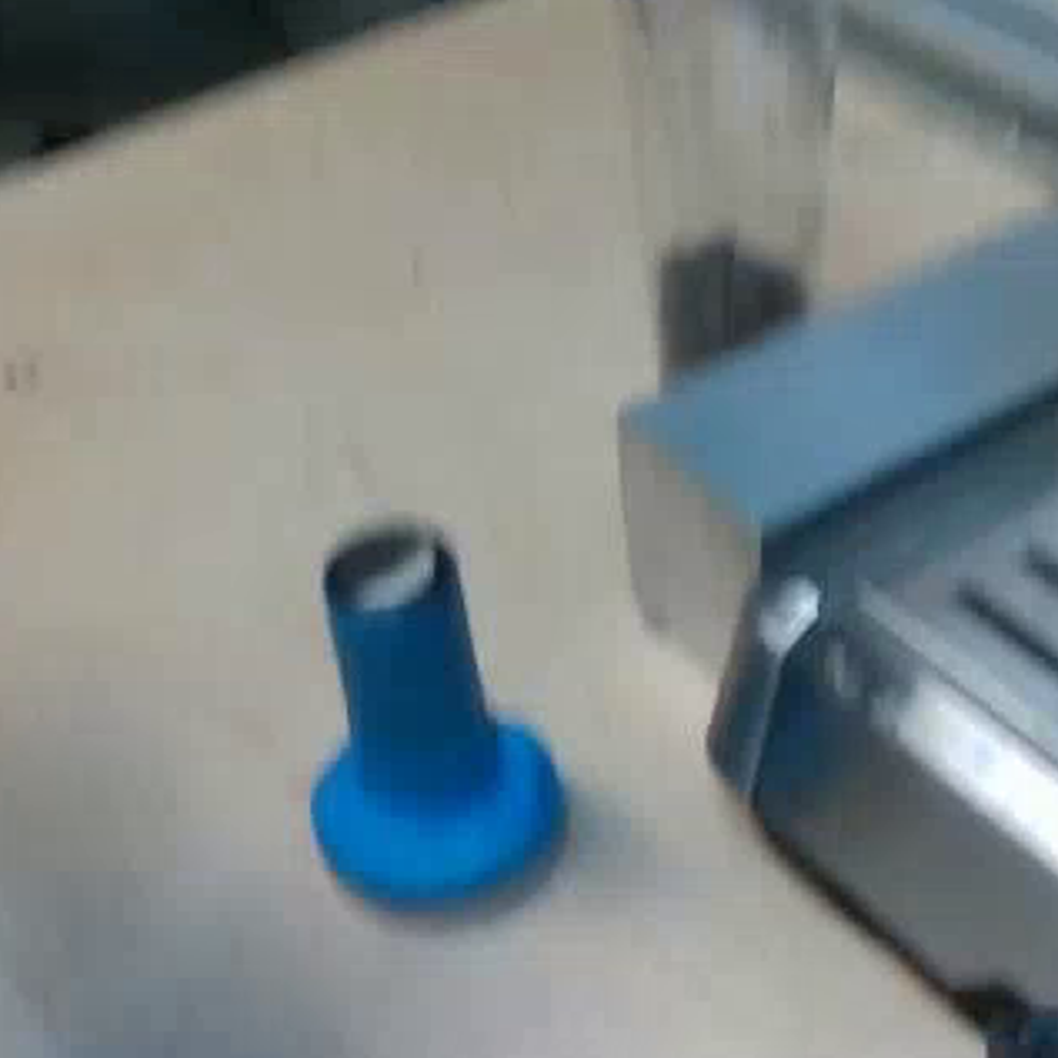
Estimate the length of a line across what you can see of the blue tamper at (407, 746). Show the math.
Physical span ≈ 7.1 cm
Endpoints: (323, 571), (482, 899)
Span in the image = √((482 − 323)² + (899 − 571)²) = 365 px
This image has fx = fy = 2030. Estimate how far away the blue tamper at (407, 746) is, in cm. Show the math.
Distance from the camera = focal length × physical span ÷ span in the image = 2030 × 7.1 ÷ 365 = 39.5 cm
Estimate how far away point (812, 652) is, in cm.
36.2
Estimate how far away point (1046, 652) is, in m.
0.35
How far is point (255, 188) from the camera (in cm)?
61.0
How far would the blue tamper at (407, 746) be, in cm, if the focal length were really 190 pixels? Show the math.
Distance from the camera = focal length × physical span ÷ span in the image = 190 × 7.1 ÷ 365 = 3.7 cm
